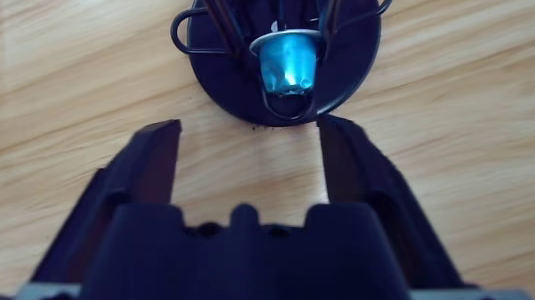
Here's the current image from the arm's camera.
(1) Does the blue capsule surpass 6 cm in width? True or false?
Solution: false
